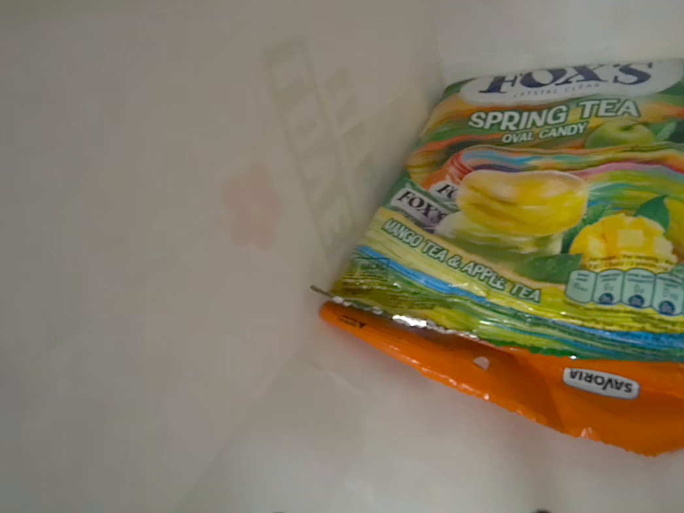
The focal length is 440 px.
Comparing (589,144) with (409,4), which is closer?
(589,144)

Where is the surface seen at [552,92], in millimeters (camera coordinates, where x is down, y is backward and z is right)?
(-71, -196, 98)

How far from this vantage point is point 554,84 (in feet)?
0.653

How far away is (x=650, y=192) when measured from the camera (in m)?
0.144

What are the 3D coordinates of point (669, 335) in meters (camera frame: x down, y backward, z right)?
(0.022, -0.119, 0.099)

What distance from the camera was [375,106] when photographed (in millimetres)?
198

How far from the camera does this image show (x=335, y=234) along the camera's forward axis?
7.37 inches

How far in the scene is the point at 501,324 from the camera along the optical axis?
14.8cm

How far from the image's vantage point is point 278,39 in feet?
0.497

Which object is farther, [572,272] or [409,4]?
[409,4]

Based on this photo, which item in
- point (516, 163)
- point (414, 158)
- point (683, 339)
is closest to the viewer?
point (683, 339)

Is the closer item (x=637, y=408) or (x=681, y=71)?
(x=637, y=408)

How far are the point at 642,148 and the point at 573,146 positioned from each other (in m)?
0.025

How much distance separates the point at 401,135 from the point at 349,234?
0.057 metres

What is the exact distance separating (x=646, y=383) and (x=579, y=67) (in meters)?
0.143

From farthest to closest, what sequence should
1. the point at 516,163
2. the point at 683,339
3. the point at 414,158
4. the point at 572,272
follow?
1. the point at 414,158
2. the point at 516,163
3. the point at 572,272
4. the point at 683,339

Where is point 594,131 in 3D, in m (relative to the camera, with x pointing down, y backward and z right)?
(-0.048, -0.171, 0.104)

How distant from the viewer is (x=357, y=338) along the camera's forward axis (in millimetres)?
184

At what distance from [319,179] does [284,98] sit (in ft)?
0.101

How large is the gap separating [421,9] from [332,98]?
8.1 cm

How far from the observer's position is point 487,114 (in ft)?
0.673

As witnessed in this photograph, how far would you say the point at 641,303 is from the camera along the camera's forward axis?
0.123m

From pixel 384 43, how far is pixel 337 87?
0.038 metres
